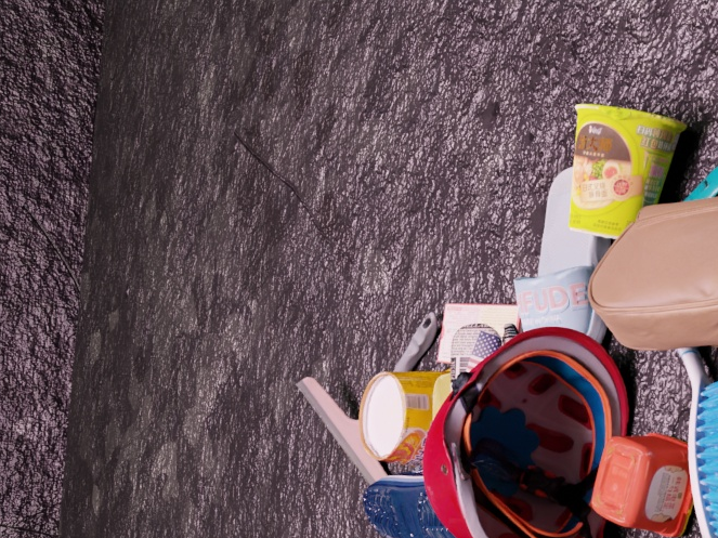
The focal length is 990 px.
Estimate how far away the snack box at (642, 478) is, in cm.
93.7
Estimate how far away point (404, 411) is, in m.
1.177
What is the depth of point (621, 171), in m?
0.936
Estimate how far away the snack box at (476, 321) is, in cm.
120.8
